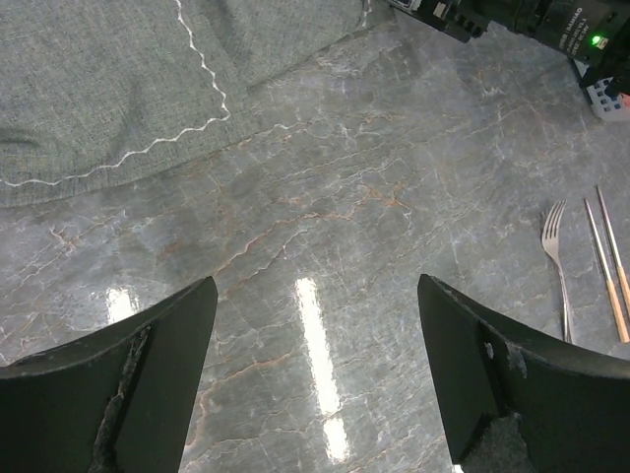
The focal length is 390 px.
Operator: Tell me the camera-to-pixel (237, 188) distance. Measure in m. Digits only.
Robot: 0.322
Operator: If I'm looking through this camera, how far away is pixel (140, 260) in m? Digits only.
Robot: 0.293
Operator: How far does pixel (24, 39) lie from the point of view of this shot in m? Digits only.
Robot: 0.276
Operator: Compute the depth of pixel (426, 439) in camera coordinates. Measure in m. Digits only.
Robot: 0.370
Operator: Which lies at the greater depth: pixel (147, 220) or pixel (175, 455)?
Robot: pixel (147, 220)
